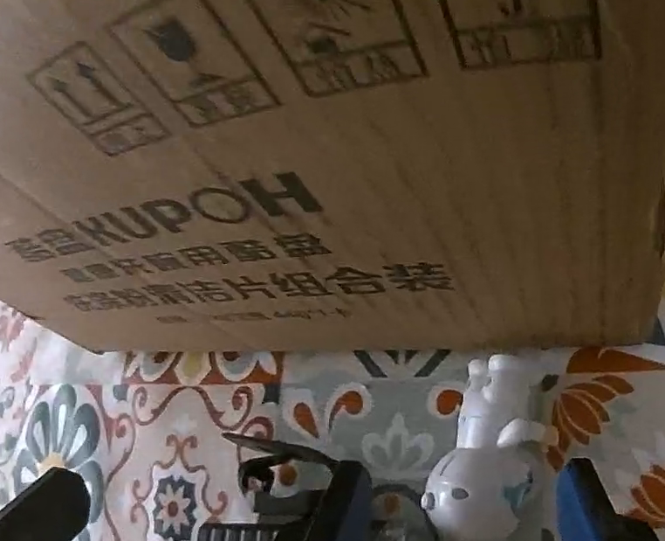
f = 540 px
Who's farther from the camera here, the open cardboard box at (324,86) or point (623,288)?
[A] point (623,288)
[B] the open cardboard box at (324,86)
Answer: [A]
Work out which of point (59,314) and point (404,8) is closer to the camera.
[A] point (404,8)
[B] point (59,314)
Answer: [A]
Estimate how far from the lens point (261,476) is.
[A] 12.9 inches
[B] 25.5 inches
[C] 3.3 inches
[D] 6.5 inches
Answer: [D]
